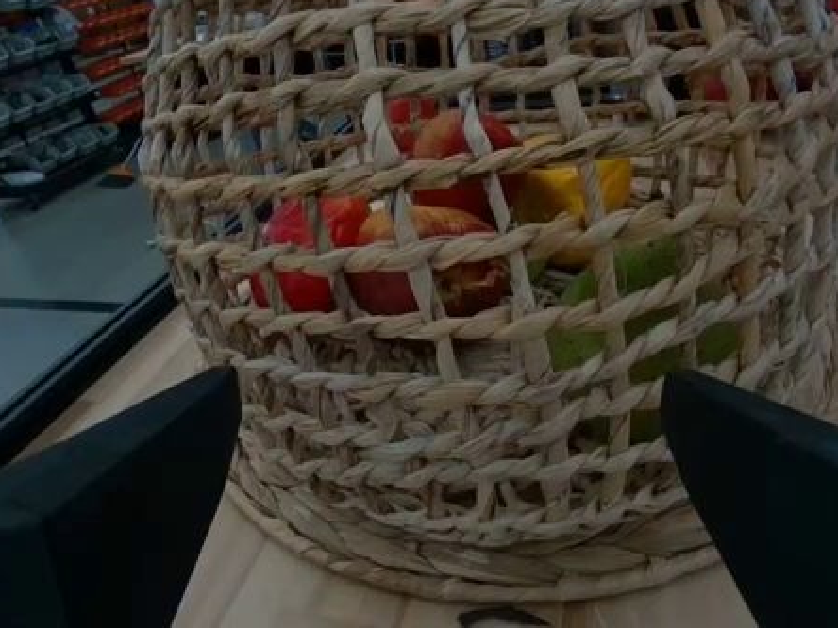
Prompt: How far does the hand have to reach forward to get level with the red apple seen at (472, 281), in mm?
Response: 86

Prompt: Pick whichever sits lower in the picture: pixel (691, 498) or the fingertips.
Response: pixel (691, 498)

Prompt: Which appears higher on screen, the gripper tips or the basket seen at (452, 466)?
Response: the gripper tips

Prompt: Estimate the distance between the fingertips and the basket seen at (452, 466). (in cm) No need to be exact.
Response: 10

